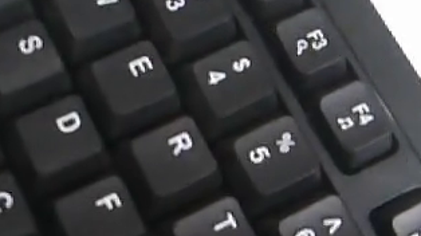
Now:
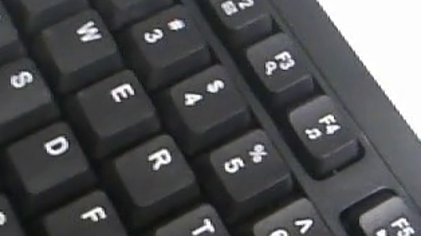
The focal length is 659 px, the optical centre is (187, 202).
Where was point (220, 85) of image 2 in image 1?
[246, 63]
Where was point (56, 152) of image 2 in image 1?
[68, 129]
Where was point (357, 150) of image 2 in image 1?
[391, 144]
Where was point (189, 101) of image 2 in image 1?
[213, 79]
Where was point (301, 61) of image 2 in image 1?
[334, 40]
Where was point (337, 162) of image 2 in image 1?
[369, 156]
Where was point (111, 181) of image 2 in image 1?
[128, 165]
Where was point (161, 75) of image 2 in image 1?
[183, 49]
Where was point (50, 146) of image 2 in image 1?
[61, 122]
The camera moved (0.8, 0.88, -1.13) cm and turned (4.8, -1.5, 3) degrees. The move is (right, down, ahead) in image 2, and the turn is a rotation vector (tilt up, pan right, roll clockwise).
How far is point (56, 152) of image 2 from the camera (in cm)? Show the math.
Match in image 1: (68, 129)
Lens distortion: small
With the camera's turn undone = (68, 129) rotated by (-4.8, 1.5, -3) degrees = (84, 190)
Disparity in y = 190 - 152 = 38 px
Pixels from centre = 190 - 202 = -12 px
Depth = (focal length × move down - pixels from centre × move ahead) / disparity = (659 × 0.88 - (-12) × (-1.13)) / 38 = (579.92 - 13.56) / 38 = 566.36 / 38 = 14.9 cm
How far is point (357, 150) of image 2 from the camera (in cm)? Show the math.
Match in image 1: (391, 144)
Lens distortion: small
With the camera's turn undone = (391, 144) rotated by (-4.8, 1.5, -3) degrees = (407, 188)
Disparity in x = 407 - 357 = 50 px
Pixels from centre = 407 - 187 = 220 px
Depth = (focal length × move right - pixels from centre × move ahead) / disparity = (659 × 0.8 - 220 × (-1.13)) / 50 = (527.2 - (-248.6)) / 50 = 775.8 / 50 = 15.5 cm
